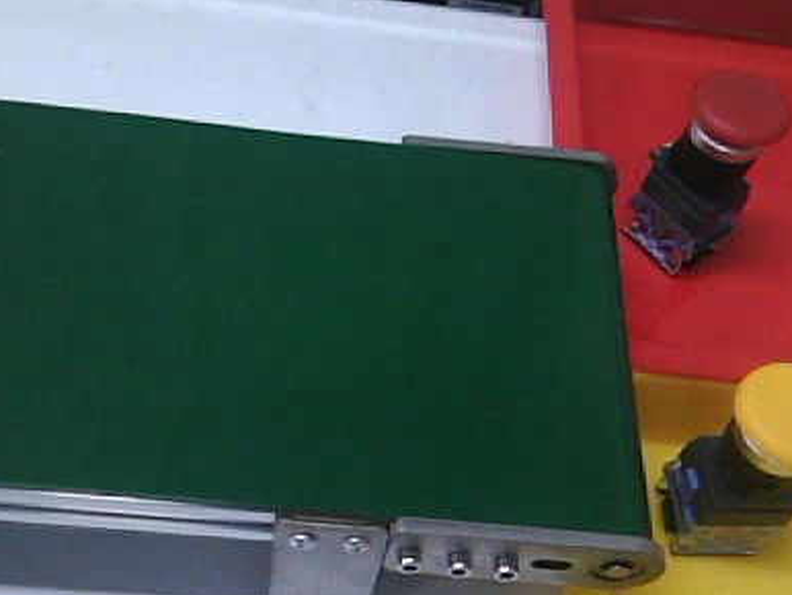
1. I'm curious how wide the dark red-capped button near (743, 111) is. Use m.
~0.035 meters
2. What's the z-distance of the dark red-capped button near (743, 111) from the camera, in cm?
~37.3 centimeters
